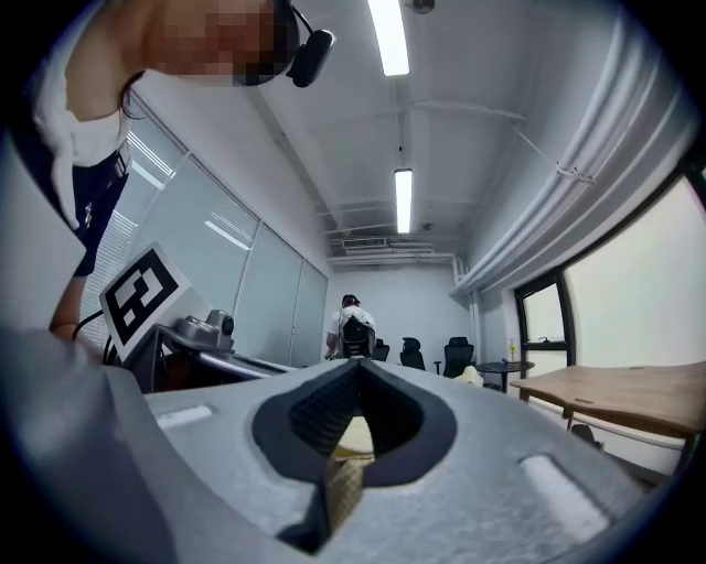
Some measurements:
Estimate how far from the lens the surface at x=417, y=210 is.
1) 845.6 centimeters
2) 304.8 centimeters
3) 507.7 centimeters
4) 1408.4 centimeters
2
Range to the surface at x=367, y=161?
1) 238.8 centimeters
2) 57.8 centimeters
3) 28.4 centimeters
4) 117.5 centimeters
1
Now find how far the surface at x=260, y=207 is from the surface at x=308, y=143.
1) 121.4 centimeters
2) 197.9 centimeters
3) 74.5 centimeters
1
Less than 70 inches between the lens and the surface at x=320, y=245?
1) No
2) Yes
1
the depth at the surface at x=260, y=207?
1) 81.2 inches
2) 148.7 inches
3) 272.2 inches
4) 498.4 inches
1
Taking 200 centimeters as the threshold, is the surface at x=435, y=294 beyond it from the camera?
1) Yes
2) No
1
